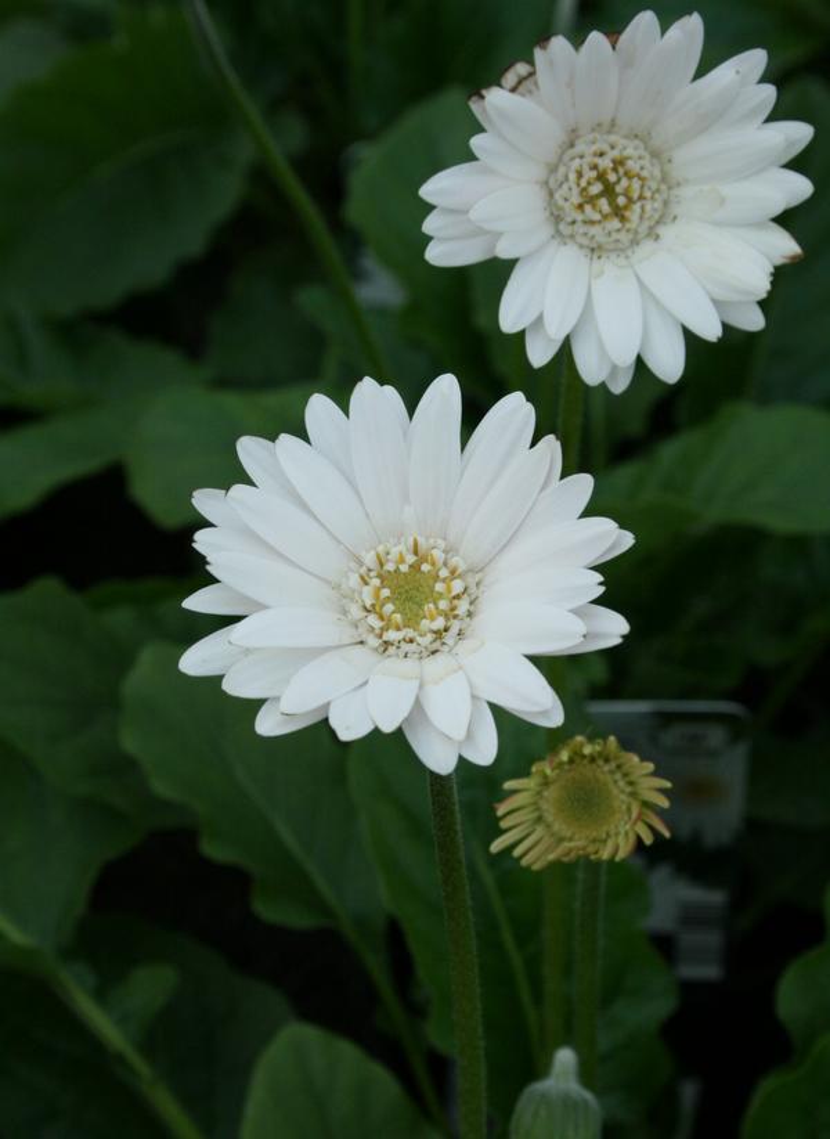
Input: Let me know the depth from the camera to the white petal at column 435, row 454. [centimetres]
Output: about 42.3 cm
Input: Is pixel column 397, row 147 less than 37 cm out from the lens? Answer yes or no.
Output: no
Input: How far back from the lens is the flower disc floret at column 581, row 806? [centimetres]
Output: about 42.6 cm
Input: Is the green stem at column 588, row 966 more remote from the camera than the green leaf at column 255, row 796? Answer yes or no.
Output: no
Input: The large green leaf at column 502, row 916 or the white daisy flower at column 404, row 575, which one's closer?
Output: the white daisy flower
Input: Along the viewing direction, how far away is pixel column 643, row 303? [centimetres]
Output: about 46.0 cm
